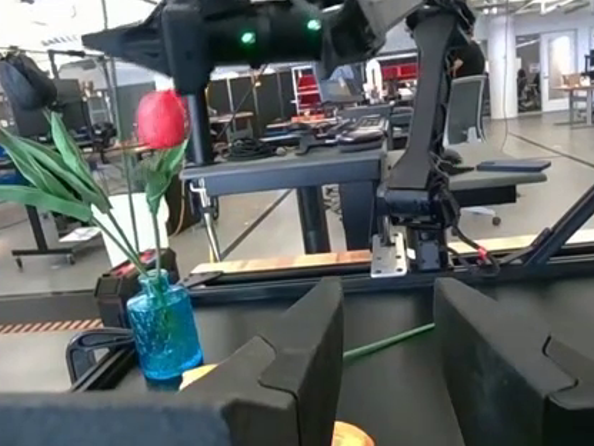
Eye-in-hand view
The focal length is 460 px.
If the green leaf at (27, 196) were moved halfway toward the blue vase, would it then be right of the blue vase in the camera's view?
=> no
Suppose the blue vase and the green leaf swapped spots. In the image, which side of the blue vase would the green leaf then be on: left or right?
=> right
